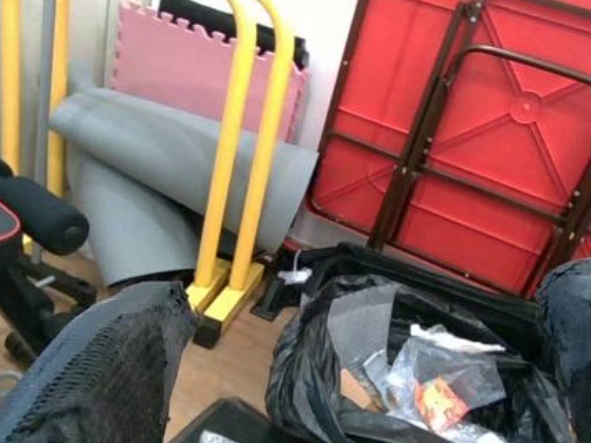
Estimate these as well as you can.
| the black rubbish bag at (415, 429) camera distance | 795 millimeters |
| point (73, 354) observed depth | 71 millimeters |
| depth reading for point (544, 119) | 1157 millimeters |
| viewer distance to point (429, 76) | 1230 millimeters |
| point (531, 268) depth estimate | 1262 millimeters |
| greater camera distance (point (10, 198), point (401, 121)) | point (401, 121) |
| point (64, 409) camera range | 63 millimeters |
